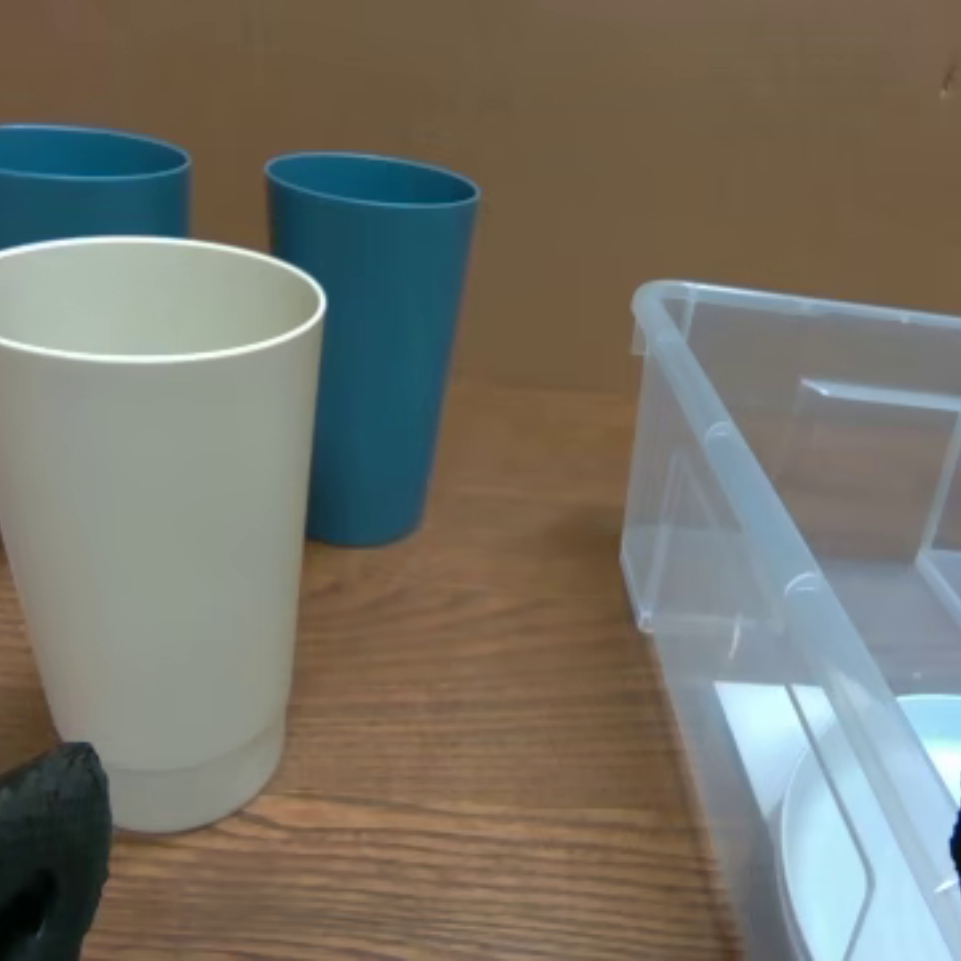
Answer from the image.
the container located at 754,535 left-right relation to gripper - Right
